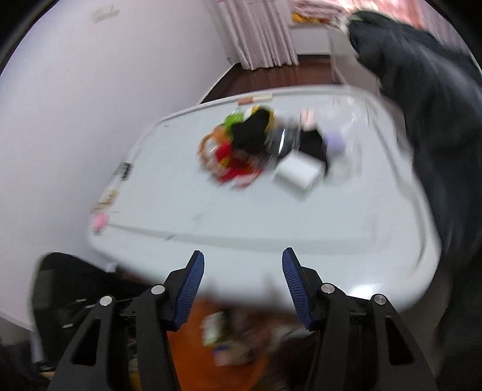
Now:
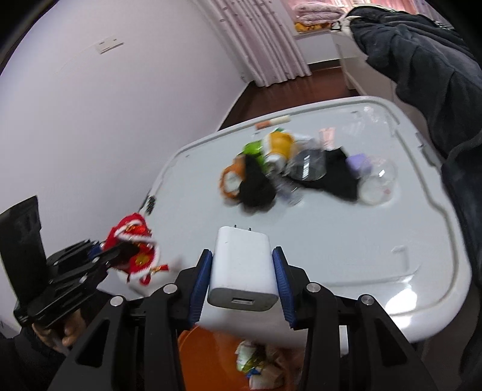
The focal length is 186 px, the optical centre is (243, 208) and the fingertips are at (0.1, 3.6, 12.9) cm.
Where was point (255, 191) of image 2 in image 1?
[233, 158]
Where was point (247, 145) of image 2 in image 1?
[229, 116]
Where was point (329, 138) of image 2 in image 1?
[308, 118]
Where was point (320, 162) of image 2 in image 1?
[295, 139]
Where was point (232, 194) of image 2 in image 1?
[210, 160]
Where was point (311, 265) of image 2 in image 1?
[284, 232]
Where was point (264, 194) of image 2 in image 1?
[240, 162]
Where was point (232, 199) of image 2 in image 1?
[210, 164]
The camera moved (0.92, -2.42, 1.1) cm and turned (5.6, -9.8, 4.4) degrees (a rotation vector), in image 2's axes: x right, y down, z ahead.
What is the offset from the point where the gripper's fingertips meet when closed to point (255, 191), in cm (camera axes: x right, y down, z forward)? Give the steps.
Match in image 1: (233, 158)
Lens distortion: too large to triangulate
Estimated depth ≈ 25.7 cm
Right of the camera = (x − centre x) × depth ÷ focal length = (255 − 243) × 25.7 ÷ 186 = 1.7 cm
Down from the camera = (y − centre y) × depth ÷ focal length = (191 − 208) × 25.7 ÷ 186 = -2.3 cm
Offset = (right, down, depth) − fingertips = (1.7, -2.3, 25.7) − (0.1, 3.6, 12.9) = (1.6, -5.9, 12.8) cm
Between the fingers? no
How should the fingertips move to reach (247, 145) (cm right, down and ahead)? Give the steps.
Match in image 1: (229, 116)
Lens distortion: small
Corrected for the turn = (229, 116) rotated by (-5.6, 9.8, -4.4) degrees = (255, 138)
Shift in x = 255 − 247 = 8 px, too small to triangulate
Estimated depth ≈ 30.8 cm
Right of the camera ≈ 0.8 cm
Down from the camera ≈ -11.0 cm
Offset = (right, down, depth) − fingertips = (0.8, -11.0, 30.8) − (0.1, 3.6, 12.9) = (0.7, -14.6, 17.9) cm
Between the fingers? no
